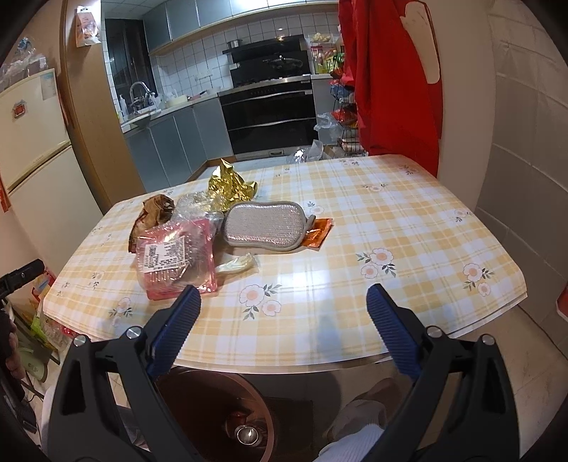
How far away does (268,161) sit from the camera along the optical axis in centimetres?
208.3

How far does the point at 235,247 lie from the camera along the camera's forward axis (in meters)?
0.406

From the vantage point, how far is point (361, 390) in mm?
521

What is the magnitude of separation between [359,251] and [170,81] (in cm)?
313.8

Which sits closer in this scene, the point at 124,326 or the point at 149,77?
the point at 124,326

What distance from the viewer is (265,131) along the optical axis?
6.647 ft

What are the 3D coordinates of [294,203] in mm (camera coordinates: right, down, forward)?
(17, -44, 398)

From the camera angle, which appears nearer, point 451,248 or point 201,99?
point 451,248

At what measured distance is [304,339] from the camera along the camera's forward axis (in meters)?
0.247

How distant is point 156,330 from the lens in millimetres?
71

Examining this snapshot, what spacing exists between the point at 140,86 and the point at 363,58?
2156 millimetres

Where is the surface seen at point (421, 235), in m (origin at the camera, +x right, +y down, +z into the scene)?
(0.253, 0.014, 0.348)

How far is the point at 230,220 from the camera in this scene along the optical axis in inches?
16.13

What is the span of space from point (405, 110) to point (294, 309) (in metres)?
0.621

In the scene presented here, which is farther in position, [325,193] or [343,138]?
[343,138]

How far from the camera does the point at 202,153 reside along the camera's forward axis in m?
2.163

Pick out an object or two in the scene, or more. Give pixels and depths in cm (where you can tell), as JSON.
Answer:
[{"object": "red garment", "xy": [391, 88], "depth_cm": 49.6}, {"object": "whitish wrapper", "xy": [238, 265], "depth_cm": 34.9}, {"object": "fridge", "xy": [28, 142]}, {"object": "tray", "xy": [178, 263], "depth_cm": 29.0}, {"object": "bin", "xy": [184, 398], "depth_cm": 32.7}]

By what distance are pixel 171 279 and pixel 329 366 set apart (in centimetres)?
25.1
